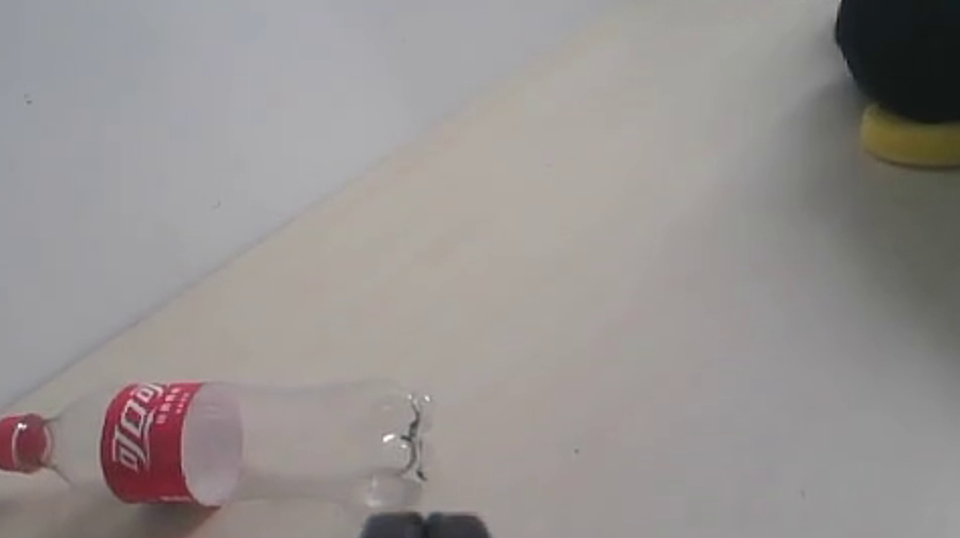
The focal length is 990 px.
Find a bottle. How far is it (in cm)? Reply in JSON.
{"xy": [210, 446], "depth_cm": 50.1}
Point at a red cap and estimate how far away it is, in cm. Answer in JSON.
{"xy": [17, 438], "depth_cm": 53.2}
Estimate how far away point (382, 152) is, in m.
0.82
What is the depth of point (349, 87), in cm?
77.7
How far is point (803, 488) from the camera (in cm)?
44.1
